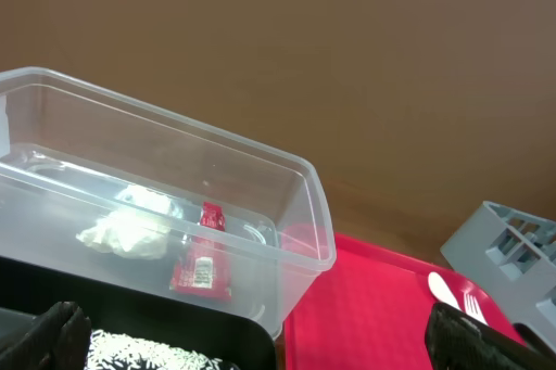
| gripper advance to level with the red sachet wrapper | 13.6 cm. |
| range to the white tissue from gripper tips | 17.1 cm. |
